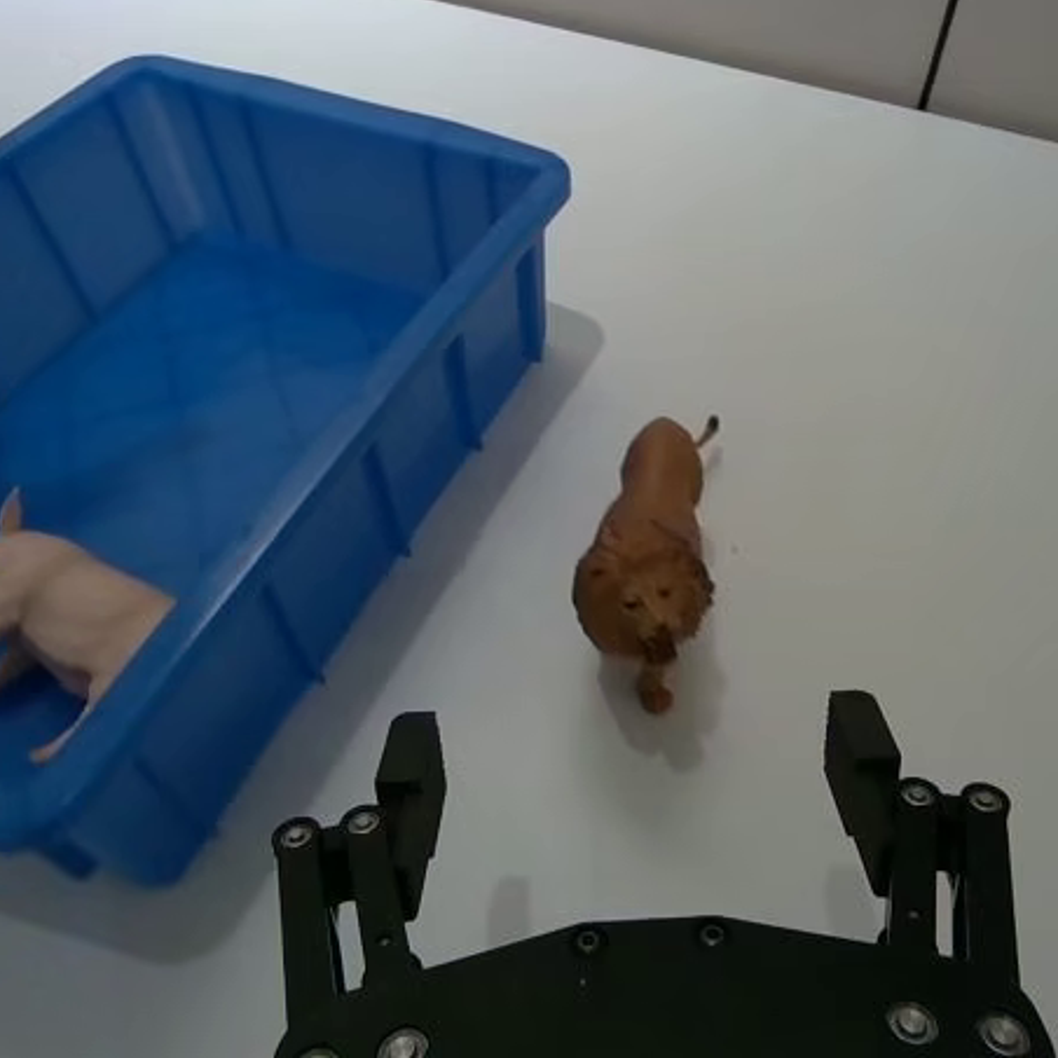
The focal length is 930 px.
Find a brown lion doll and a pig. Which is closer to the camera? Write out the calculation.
Brown lion doll: pixel (644, 591), depth ≈ 20.2 cm
Pig: pixel (66, 612), depth ≈ 23.4 cm
Comparison: 20.2 < 23.4
Closer: brown lion doll
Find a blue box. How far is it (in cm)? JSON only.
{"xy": [223, 310], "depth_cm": 35.1}
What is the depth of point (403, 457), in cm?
26.6
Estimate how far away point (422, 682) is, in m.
0.26
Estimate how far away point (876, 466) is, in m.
0.32
